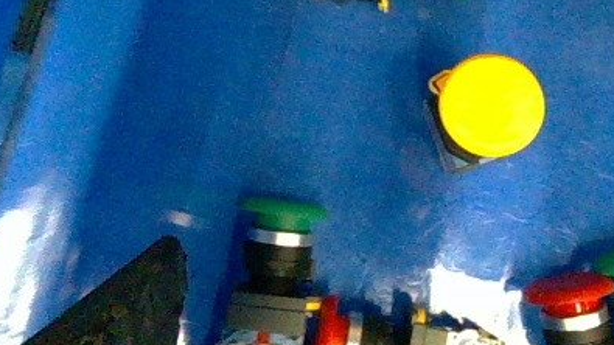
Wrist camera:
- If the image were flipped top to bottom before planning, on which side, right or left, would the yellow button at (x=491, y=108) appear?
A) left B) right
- B)
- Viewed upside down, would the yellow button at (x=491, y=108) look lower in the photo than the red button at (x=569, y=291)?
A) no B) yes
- B)
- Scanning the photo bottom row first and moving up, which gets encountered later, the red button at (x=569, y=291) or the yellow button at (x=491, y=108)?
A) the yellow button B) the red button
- A)
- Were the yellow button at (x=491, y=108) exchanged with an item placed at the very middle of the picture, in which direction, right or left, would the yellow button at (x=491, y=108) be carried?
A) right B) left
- B)
